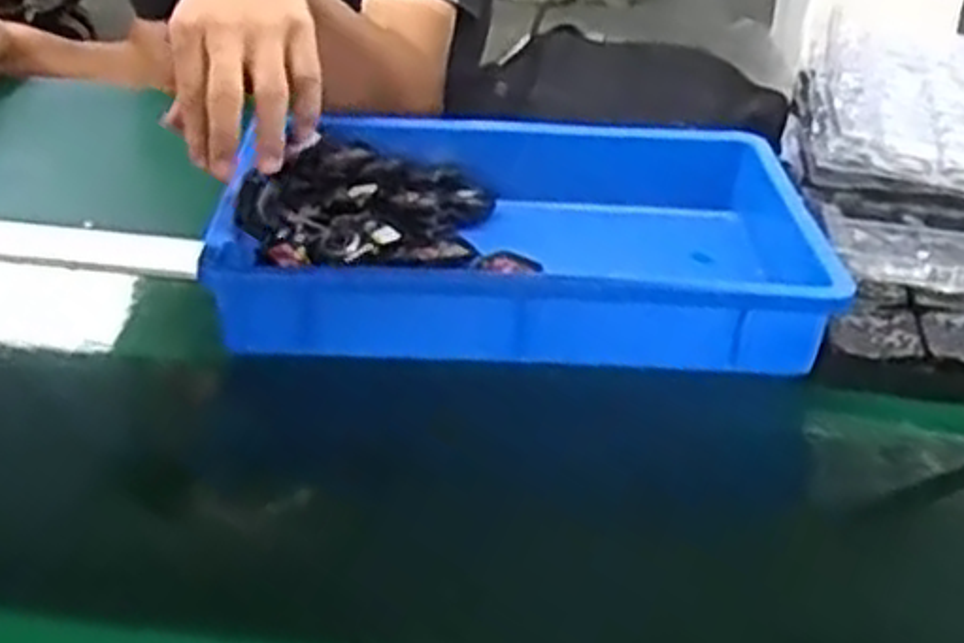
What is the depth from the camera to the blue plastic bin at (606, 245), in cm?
83.4
